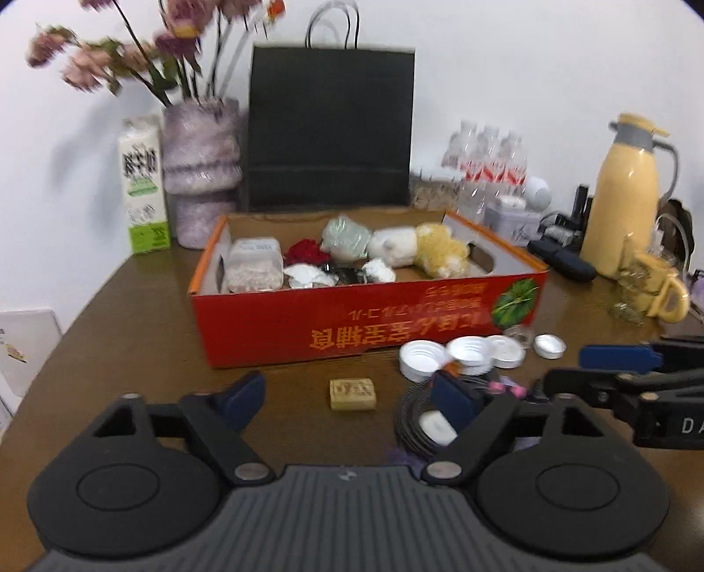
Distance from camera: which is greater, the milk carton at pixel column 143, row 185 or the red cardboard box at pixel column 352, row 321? The milk carton
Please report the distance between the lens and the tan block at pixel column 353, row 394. 22.5 centimeters
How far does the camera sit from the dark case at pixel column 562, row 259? 46.0 centimeters
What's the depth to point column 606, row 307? 37.0 centimeters
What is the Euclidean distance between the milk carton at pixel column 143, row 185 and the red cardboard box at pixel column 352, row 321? 43.4 centimeters
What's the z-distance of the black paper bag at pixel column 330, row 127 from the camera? 44.9 centimeters
